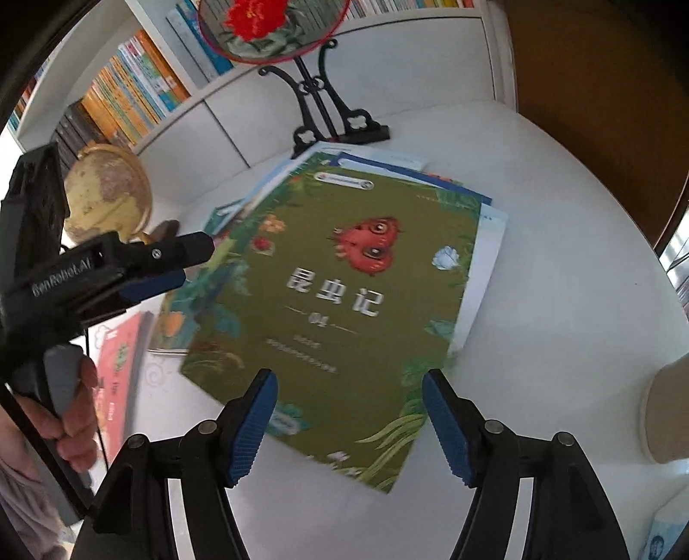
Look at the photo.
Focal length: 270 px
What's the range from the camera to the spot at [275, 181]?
11.6 in
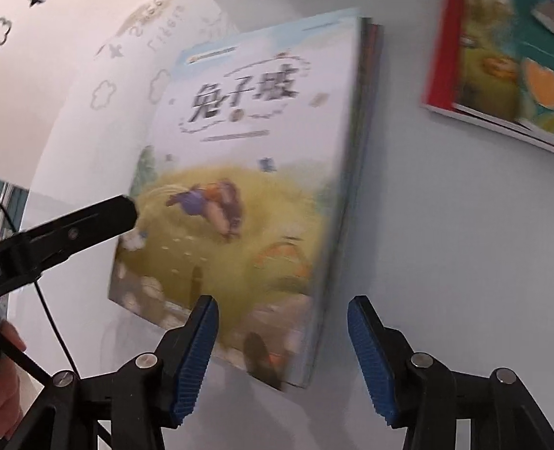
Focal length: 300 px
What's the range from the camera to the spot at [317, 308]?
5.1 in
